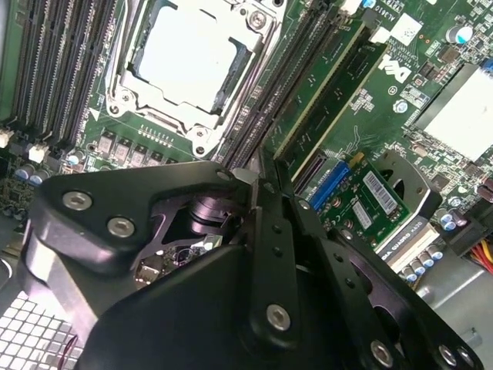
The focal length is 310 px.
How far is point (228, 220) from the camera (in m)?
0.118
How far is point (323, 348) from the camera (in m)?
0.068
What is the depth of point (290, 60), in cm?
16.6
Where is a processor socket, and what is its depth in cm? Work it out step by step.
Pixel: (185, 58)
Opposite edges: (132, 27), (254, 85)
Apparent span = √((254 - 132)² + (85 - 27)²) = 135 px
Actual span ≈ 7.0 cm
Depth = focal length · actual span / apparent span = 310 · 7.0 / 135 = 16.1 cm
